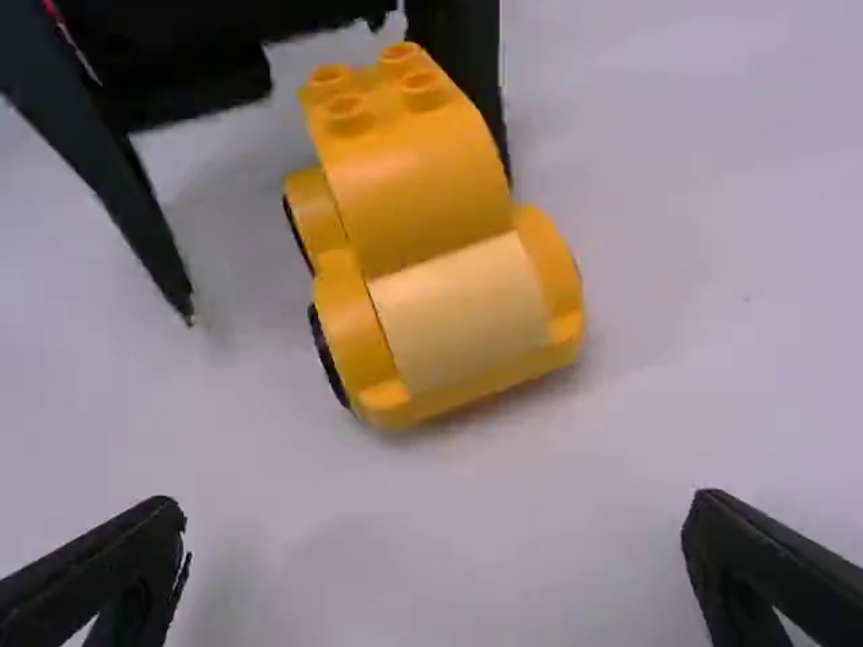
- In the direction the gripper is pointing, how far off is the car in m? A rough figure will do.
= 0.03
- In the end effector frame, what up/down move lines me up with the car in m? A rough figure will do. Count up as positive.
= 0.05
